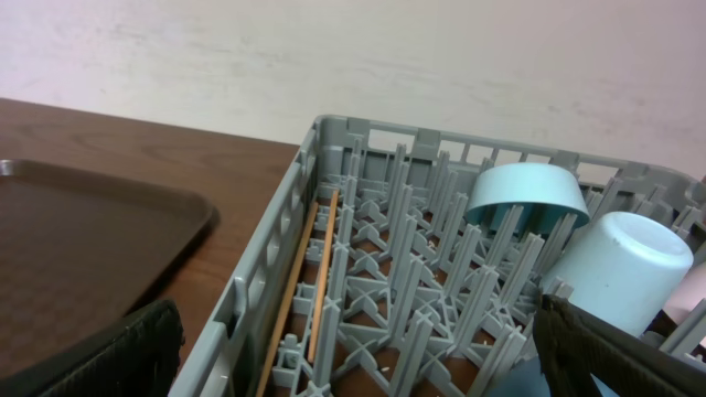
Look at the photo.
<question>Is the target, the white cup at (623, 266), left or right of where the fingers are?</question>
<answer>Right, judging by the image.</answer>
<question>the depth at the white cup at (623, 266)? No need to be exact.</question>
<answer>Estimated at 24 cm.</answer>
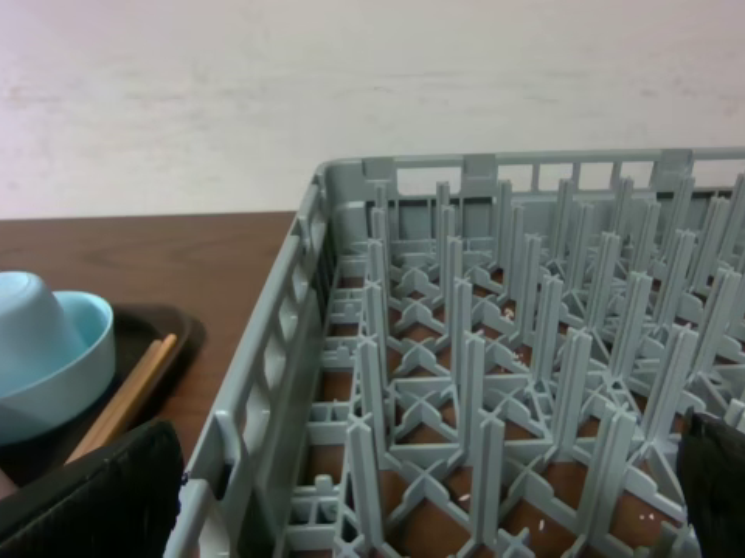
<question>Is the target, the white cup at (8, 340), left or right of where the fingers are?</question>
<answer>Left, judging by the image.</answer>
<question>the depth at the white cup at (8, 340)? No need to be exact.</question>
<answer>Estimated at 28 cm.</answer>
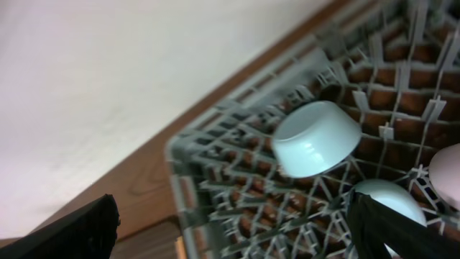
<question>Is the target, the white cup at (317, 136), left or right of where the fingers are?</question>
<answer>Right, judging by the image.</answer>
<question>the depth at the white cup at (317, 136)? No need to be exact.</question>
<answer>Estimated at 27 cm.</answer>
